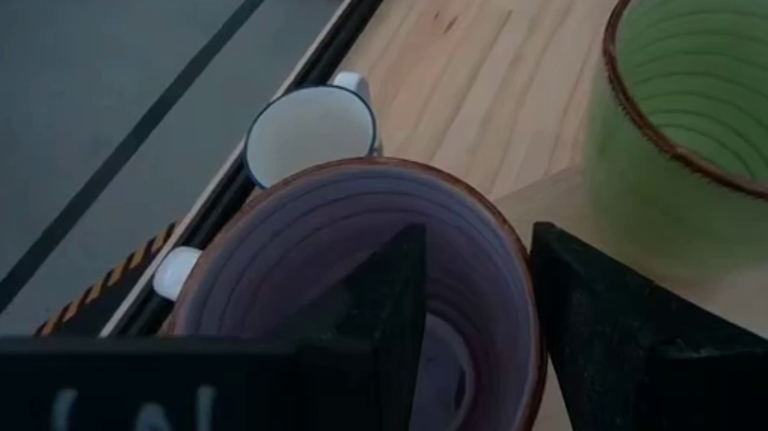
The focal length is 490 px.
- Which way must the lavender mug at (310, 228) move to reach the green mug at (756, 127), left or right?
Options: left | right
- right
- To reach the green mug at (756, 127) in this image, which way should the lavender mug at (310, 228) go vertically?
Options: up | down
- up
